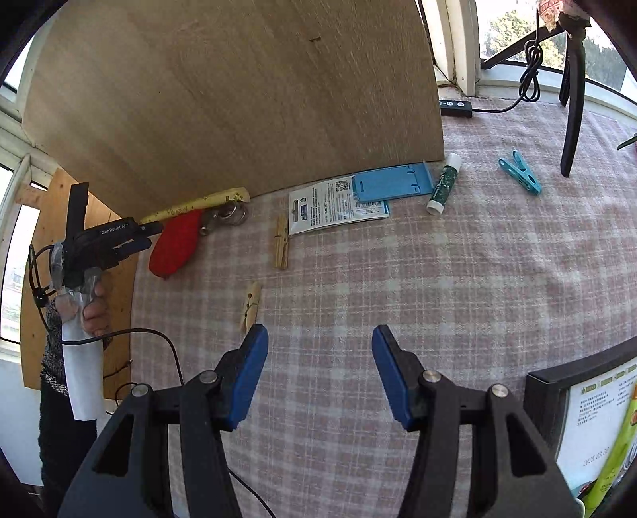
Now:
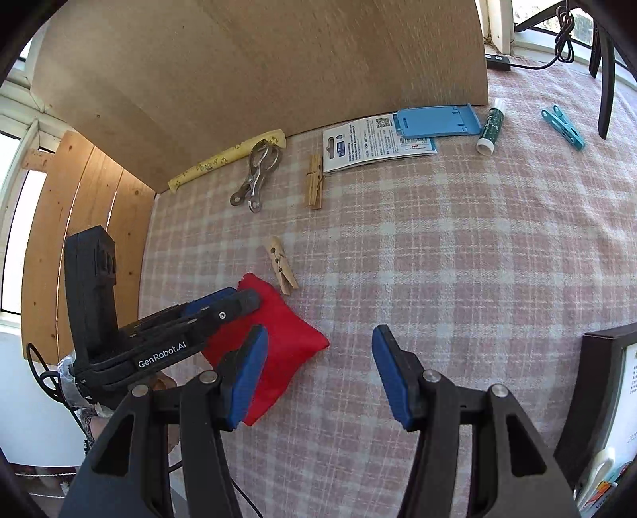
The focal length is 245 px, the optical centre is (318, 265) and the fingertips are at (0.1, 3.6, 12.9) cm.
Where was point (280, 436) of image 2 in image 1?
[260, 458]
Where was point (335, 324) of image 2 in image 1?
[300, 369]
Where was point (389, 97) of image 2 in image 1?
[348, 159]
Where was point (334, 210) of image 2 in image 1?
[298, 271]
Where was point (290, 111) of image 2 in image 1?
[257, 174]
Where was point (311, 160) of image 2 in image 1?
[278, 222]
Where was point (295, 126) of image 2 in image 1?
[263, 185]
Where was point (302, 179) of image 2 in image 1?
[271, 239]
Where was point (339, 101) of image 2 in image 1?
[302, 164]
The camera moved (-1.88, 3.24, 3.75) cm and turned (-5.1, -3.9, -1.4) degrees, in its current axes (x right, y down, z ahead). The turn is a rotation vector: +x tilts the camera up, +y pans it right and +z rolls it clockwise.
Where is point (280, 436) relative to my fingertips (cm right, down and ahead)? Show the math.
In image 1: (260, 458)
Lens distortion: too large to triangulate
Depth ≈ 20.0 cm
Right of the camera ≈ -3.9 cm
Down from the camera ≈ 17.2 cm
From the fingertips = (right, down, depth) − fingertips = (-3.9, 17.2, 20.0) − (0.1, 3.6, 12.9) = (-4.0, 13.6, 7.1) cm
Between the fingers? no
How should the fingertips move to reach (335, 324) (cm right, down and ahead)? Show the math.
In image 1: (300, 369)
Lens distortion: too large to triangulate
Depth ≈ 19.9 cm
Right of the camera = (x − centre x) × depth ÷ focal length = (335 − 318) × 19.9 ÷ 245 = 1.4 cm
Down from the camera = (y − centre y) × depth ÷ focal length = (324 − 265) × 19.9 ÷ 245 = 4.8 cm
From the fingertips = (right, down, depth) − fingertips = (1.4, 4.8, 19.9) − (0.1, 3.6, 12.9) = (1.3, 1.2, 7.0) cm
Between the fingers? no
